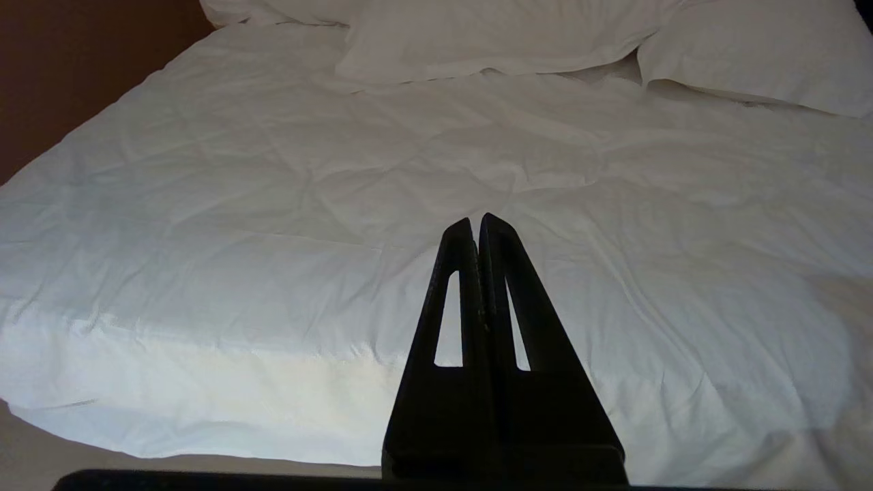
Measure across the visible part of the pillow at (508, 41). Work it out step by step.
True span: about 59.9 cm
Edges: (347, 41), (641, 41)
Apparent span = 641 - 347 = 294 px
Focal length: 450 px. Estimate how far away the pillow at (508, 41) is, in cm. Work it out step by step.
Depth = focal length * true span / apparent span = 450 * 59.9 / 294 = 91.7 cm
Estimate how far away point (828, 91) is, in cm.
78.6
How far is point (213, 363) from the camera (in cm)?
52.5
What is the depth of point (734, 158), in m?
0.692
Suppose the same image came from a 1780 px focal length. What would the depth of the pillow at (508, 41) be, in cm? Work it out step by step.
Depth = focal length * true span / apparent span = 1780 * 59.9 / 294 = 362.7 cm
